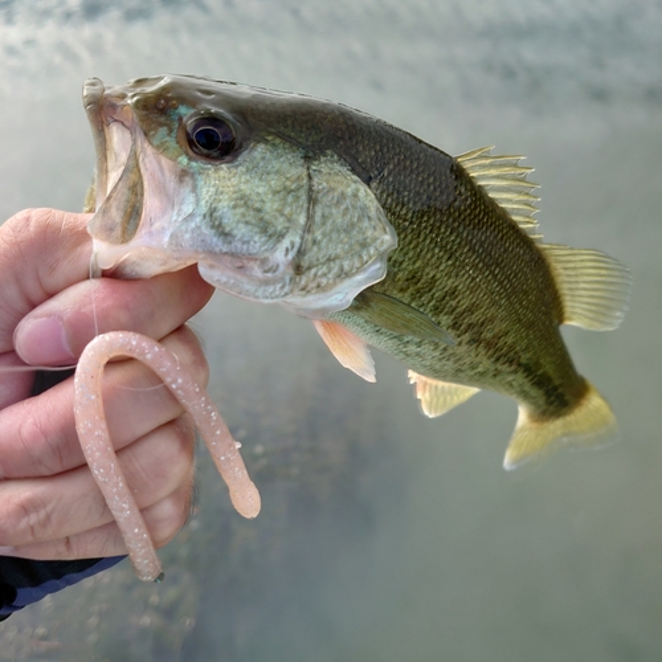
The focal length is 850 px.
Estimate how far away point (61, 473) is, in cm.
24.6
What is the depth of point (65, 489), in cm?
24.3
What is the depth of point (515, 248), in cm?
28.4
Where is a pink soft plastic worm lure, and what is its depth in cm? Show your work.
Location: (106, 450)
Endpoints: (109, 334), (162, 577)
Apparent size = √((162 − 109)² + (577 − 334)²) = 249 px
True size ≈ 6.8 cm
Depth = focal length × true size ÷ apparent size = 850 × 6.8 ÷ 249 = 23.2 cm
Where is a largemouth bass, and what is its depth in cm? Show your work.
Location: (358, 242)
Endpoints: (88, 111), (612, 413)
Apparent size = √((612 − 88)² + (413 − 111)²) = 605 px
True size ≈ 17.6 cm
Depth = focal length × true size ÷ apparent size = 850 × 17.6 ÷ 605 = 24.7 cm
